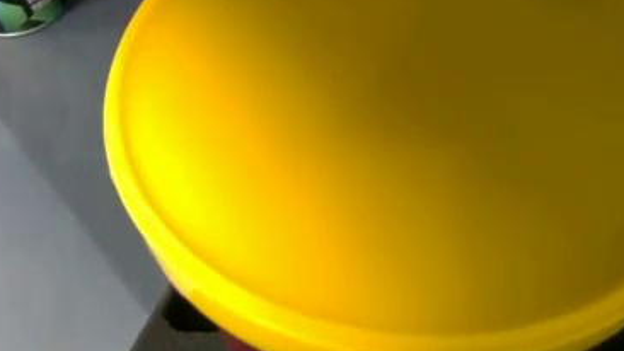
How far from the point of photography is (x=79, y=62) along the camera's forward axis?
372mm

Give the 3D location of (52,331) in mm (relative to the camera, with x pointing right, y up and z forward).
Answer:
(-121, -73, 262)

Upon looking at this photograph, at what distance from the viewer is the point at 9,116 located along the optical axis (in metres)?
0.35

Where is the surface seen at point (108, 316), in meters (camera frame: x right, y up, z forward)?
(-0.096, -0.067, 0.265)

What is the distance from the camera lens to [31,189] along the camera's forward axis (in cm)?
31.2

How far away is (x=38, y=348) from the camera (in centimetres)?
25.7

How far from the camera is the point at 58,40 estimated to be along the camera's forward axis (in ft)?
1.27

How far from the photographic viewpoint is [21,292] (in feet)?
0.90

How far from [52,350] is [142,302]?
0.04 metres

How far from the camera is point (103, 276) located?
278 mm

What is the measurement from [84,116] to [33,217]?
0.07m

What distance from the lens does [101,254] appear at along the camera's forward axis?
0.28m

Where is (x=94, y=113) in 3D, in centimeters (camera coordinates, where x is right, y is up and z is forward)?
(-13.2, 3.7, 34.4)

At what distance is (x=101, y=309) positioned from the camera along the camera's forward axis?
0.27m
